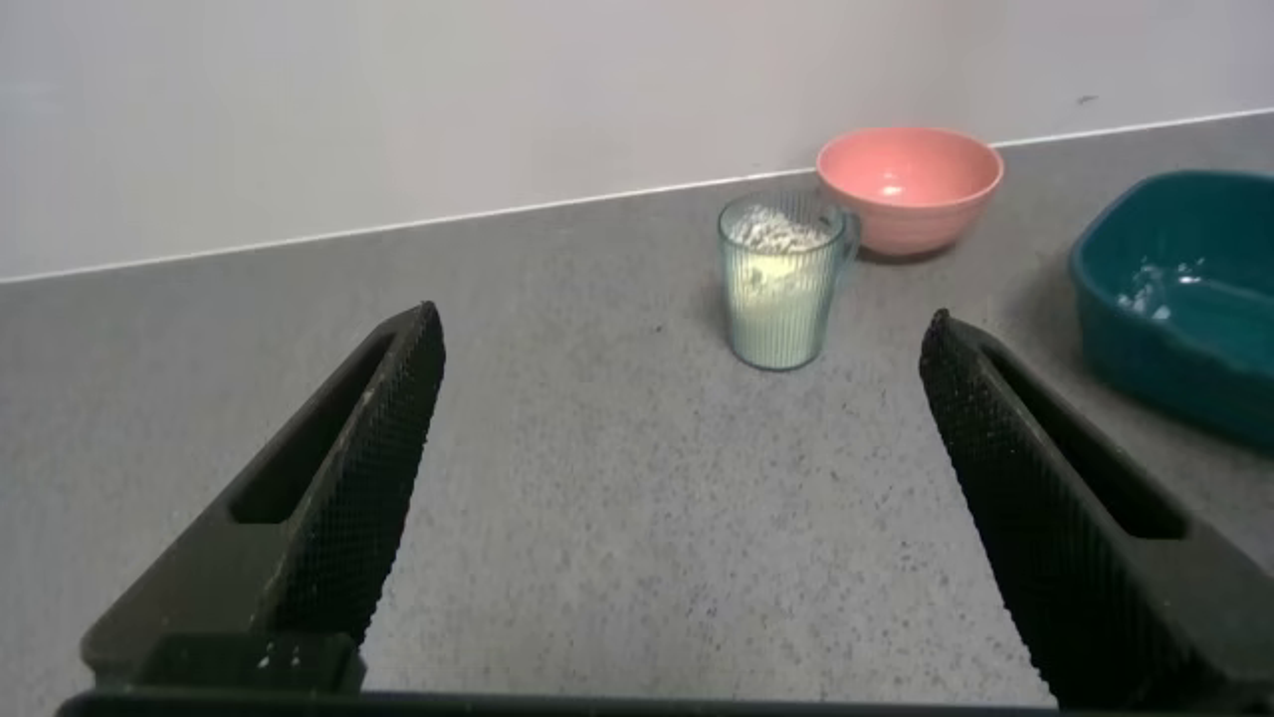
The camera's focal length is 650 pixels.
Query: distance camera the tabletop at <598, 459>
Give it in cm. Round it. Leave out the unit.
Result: 44
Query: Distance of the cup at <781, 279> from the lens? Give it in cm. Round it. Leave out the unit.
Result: 41
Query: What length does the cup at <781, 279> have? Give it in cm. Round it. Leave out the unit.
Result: 13
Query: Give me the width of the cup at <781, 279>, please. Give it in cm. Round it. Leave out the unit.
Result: 8
